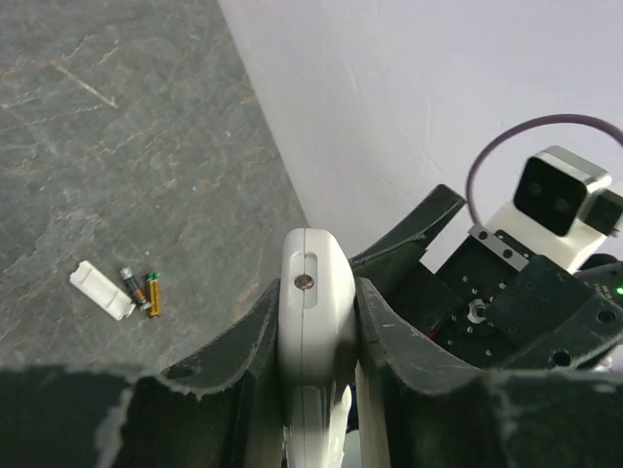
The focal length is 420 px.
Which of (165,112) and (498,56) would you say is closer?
(165,112)

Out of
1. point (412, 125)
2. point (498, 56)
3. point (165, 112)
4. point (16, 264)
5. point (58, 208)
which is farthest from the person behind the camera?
point (412, 125)

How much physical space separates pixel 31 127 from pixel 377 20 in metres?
0.545

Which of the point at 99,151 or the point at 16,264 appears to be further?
the point at 99,151

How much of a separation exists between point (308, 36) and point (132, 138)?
0.413m

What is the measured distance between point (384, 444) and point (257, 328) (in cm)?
3.9

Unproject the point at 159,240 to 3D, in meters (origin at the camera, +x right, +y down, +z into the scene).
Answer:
(-0.157, 0.007, 0.440)

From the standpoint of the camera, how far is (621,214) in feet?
0.751

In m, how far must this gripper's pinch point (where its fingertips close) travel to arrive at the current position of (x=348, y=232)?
0.663

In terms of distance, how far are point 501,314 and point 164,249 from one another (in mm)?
334

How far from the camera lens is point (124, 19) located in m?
0.494

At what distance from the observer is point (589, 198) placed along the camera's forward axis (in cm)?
23.4

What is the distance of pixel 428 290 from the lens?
0.273 meters

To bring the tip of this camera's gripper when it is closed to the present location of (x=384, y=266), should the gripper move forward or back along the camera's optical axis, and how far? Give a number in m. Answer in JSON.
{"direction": "forward", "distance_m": 0.105}

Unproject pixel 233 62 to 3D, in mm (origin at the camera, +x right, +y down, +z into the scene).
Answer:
(-130, -285, 707)

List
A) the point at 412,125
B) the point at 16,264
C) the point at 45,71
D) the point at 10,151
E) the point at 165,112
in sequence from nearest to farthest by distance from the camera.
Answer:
1. the point at 16,264
2. the point at 10,151
3. the point at 45,71
4. the point at 165,112
5. the point at 412,125

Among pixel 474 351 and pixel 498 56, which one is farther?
pixel 498 56

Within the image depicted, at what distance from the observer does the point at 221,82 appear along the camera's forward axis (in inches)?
25.66

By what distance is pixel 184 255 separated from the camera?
1.533 ft

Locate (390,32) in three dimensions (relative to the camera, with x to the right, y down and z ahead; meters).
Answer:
(0.131, -0.331, 0.687)

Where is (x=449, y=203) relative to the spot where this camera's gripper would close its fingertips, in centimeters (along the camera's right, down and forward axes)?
(8.6, -3.9, 12.2)

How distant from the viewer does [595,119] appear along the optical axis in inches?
24.62

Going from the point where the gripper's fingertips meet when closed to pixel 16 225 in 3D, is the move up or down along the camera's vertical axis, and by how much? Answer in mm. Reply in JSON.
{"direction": "up", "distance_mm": 25}

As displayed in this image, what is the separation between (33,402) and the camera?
33 millimetres

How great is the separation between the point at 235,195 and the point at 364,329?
51.2cm

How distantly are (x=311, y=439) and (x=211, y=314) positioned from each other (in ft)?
1.255

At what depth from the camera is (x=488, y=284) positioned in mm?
266
